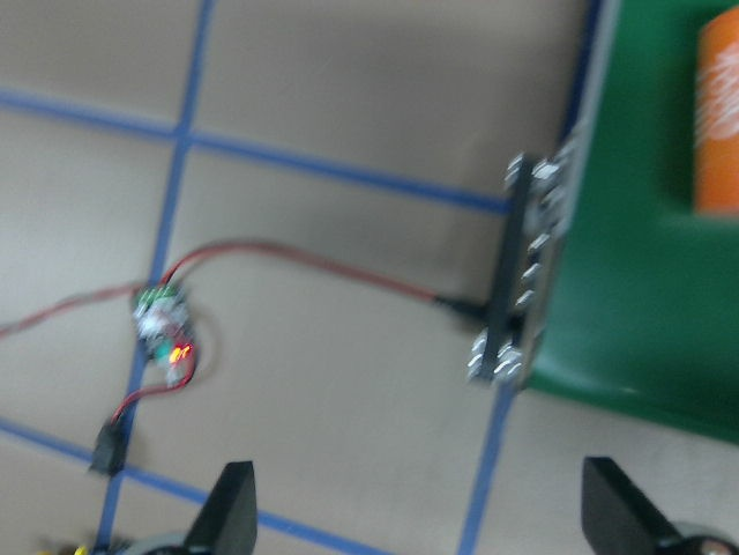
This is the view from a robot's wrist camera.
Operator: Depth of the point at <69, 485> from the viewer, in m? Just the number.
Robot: 0.365
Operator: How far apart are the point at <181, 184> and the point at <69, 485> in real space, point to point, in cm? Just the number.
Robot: 21.9
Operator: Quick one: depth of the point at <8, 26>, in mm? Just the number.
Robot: 379
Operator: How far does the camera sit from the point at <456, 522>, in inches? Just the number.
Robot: 12.7
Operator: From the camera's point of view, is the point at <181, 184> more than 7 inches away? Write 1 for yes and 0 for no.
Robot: 1
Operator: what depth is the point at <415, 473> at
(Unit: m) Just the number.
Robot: 0.326
